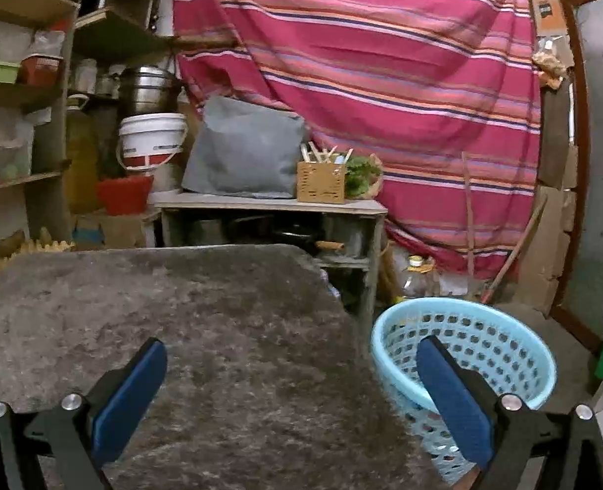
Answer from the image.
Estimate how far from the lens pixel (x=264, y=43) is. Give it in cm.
112.9cm

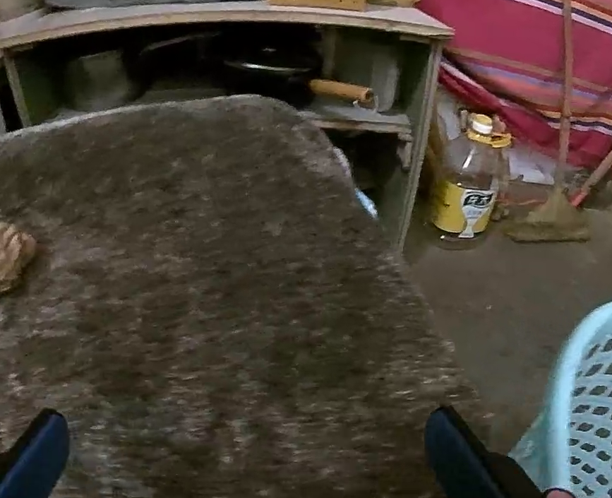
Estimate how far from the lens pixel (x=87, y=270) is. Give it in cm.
21.8cm

